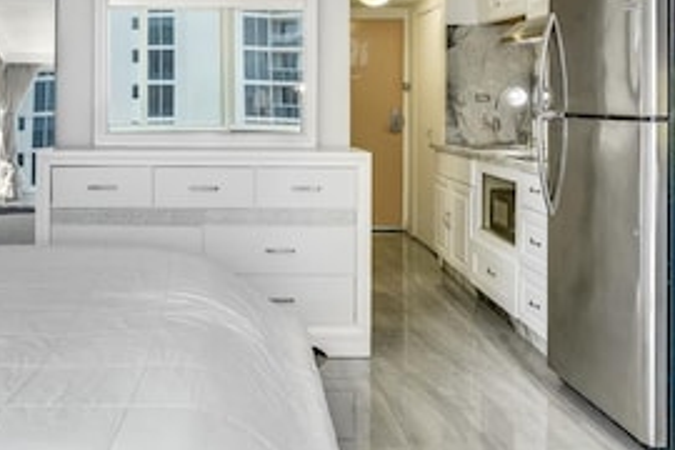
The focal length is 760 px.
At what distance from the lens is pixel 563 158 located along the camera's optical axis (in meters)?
3.36

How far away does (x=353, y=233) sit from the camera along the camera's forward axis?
382 cm

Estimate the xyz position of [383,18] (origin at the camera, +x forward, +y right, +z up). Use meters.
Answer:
(7.25, 0.43, 1.98)

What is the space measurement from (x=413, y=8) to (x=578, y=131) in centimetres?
386

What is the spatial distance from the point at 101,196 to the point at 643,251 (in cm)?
234

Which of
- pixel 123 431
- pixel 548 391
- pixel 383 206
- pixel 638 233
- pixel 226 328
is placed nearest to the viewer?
pixel 123 431

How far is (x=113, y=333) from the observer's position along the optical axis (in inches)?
68.8

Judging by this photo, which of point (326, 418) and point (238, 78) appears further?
point (238, 78)

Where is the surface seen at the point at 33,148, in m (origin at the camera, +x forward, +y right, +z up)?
(3.88, -1.62, 0.40)

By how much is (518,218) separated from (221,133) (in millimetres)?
1621

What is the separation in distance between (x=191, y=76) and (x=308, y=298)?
1346 millimetres

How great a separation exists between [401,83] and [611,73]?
453 cm

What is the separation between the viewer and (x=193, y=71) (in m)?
4.06

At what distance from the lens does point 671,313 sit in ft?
9.59

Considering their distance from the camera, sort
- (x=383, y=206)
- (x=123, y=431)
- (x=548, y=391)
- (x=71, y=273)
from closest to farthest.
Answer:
(x=123, y=431)
(x=71, y=273)
(x=548, y=391)
(x=383, y=206)

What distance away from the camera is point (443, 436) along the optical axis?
3066 mm

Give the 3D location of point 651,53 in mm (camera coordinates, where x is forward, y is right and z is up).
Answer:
(2780, 1075, 608)

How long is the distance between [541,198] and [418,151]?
315 centimetres

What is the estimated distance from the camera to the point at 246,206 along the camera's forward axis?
373 cm

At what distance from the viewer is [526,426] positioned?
322 cm

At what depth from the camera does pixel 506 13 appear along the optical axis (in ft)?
16.5

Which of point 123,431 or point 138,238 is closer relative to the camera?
point 123,431

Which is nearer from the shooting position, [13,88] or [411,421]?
[411,421]
